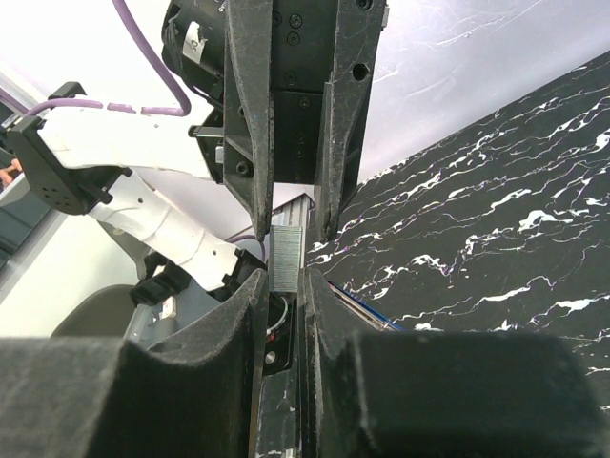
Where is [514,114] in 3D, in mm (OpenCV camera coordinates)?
(340, -191, 606)

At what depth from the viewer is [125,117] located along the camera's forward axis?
13.55 inches

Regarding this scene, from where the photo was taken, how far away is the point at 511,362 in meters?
0.033

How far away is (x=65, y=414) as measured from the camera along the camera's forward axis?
0.029 m

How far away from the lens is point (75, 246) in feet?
5.091

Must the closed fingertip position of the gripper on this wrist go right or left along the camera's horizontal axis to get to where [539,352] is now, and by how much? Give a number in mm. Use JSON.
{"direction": "right", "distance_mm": 29}

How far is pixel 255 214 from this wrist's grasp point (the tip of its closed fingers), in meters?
0.028

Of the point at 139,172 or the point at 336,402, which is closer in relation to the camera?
the point at 336,402

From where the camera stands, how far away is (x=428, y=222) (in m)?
0.571

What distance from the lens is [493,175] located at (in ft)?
1.811

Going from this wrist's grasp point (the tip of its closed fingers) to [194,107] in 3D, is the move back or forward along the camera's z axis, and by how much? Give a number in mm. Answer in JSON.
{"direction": "forward", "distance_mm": 187}

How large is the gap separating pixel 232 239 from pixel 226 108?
2.516 feet

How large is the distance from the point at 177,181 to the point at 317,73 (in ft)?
2.352

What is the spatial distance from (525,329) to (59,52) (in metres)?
0.828

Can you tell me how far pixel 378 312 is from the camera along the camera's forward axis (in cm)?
52.2

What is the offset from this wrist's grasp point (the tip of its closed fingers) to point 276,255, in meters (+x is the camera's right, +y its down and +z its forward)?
(-0.003, -0.008, 0.002)

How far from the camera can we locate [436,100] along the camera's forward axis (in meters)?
0.676

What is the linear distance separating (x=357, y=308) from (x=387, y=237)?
0.137m

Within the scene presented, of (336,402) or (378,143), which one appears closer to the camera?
(336,402)

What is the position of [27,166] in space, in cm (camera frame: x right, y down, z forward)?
(-29.3, -6.9, 39.0)

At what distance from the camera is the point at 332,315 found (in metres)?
0.092

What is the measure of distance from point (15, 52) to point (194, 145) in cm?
58.3

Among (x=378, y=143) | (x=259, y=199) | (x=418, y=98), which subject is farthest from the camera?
(x=378, y=143)

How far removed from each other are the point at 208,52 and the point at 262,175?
0.488ft

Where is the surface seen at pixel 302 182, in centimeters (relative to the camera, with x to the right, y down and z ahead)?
(-0.2, -2.8, 21.5)

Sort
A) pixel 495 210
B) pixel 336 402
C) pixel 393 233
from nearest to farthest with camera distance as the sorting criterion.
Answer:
pixel 336 402
pixel 495 210
pixel 393 233
